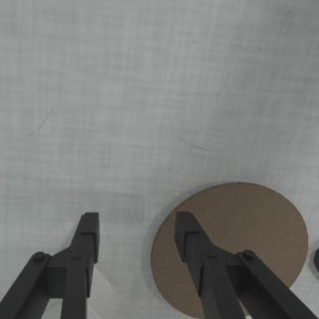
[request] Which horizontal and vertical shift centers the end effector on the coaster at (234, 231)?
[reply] right: 2.3 inches, then down: 0.4 inches
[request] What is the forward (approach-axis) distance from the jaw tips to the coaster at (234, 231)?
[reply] about 0.5 inches
